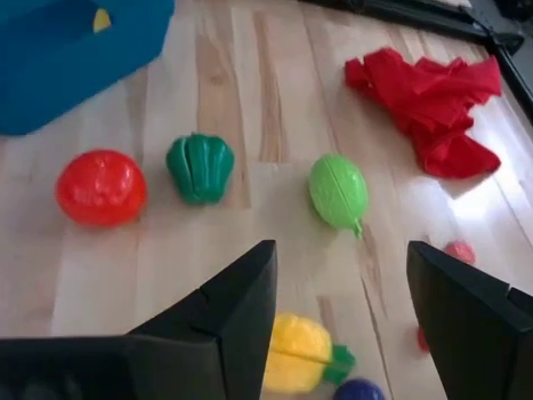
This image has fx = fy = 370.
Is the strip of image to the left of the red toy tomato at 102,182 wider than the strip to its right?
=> no
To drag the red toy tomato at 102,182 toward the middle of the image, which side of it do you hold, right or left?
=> right
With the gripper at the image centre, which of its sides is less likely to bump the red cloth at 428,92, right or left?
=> left
